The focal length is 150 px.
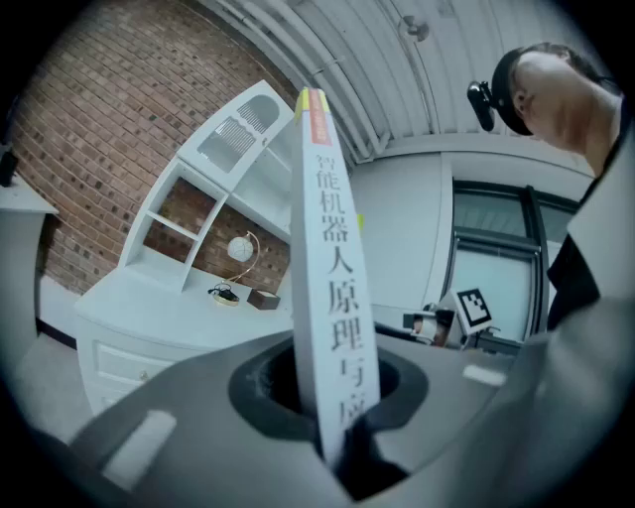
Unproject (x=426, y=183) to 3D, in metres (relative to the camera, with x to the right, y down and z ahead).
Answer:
(1.030, -0.680, 1.201)

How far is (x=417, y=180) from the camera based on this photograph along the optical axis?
1.26m

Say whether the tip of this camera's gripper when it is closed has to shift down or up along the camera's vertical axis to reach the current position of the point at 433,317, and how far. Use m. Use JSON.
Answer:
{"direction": "down", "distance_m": 0.039}

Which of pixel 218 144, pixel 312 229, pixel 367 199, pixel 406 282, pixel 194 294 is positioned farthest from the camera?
pixel 367 199

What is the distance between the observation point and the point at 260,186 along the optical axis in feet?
3.08

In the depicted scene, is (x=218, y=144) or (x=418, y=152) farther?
(x=418, y=152)

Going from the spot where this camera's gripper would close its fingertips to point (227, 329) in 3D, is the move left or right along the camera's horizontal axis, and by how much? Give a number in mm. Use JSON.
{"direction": "left", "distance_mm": 416}

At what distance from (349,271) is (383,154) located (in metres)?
1.97

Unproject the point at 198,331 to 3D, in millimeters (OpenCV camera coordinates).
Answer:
(-460, 301, 438)

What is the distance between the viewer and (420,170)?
1282 mm

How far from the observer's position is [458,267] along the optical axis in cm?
105.4

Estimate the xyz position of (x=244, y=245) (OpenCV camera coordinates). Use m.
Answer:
(-0.390, -0.037, 0.723)

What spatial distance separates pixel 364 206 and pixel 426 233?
648 mm

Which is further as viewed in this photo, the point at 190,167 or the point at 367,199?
the point at 367,199

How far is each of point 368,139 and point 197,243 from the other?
1.89 m

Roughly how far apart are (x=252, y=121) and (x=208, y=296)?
0.93 meters

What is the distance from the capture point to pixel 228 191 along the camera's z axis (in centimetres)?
60.2

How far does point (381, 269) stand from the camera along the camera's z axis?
1139 mm

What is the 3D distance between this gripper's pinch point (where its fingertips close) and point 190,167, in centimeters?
77.3

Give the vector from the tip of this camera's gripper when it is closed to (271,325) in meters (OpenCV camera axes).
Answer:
(-0.294, 0.377, 0.695)

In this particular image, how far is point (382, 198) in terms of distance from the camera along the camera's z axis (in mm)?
1388

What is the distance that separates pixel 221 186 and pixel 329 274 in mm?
740

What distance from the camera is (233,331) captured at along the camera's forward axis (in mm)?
571

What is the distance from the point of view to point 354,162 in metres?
1.77

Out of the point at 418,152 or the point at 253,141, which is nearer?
the point at 253,141

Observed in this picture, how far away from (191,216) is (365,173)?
5.832ft

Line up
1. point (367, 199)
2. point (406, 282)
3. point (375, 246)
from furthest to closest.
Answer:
1. point (367, 199)
2. point (375, 246)
3. point (406, 282)
